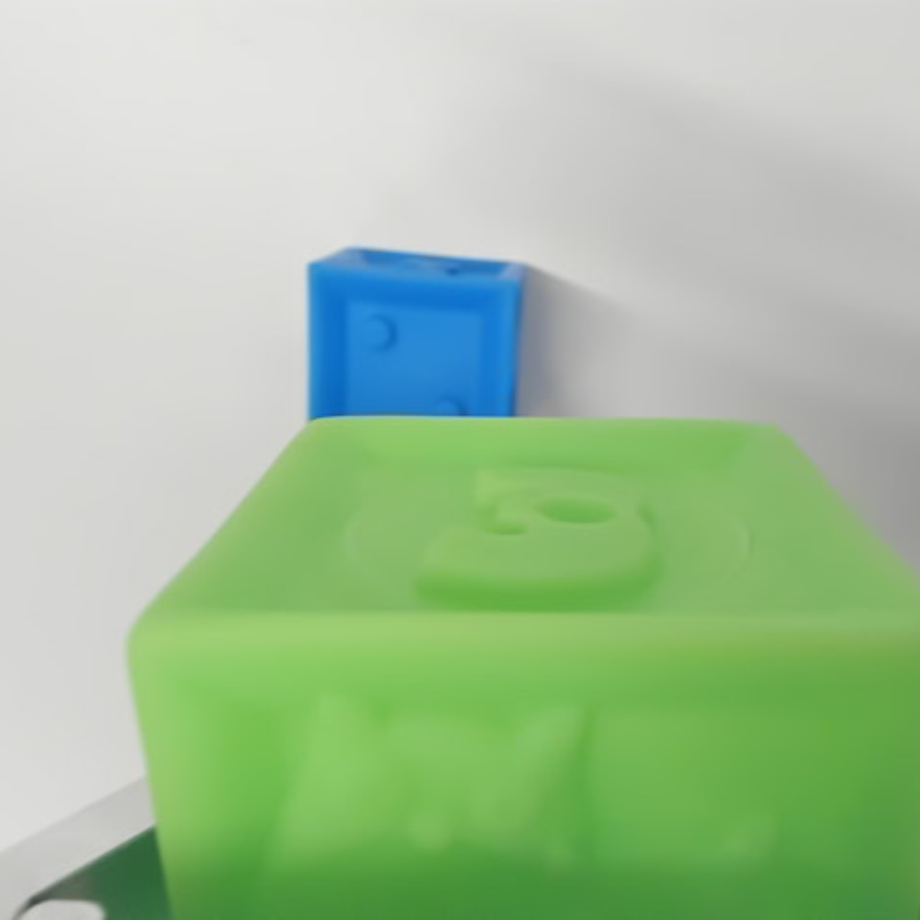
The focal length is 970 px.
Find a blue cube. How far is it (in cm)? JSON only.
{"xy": [413, 334], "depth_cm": 25.2}
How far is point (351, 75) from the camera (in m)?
0.279
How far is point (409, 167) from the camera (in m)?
0.286
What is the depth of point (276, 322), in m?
0.299
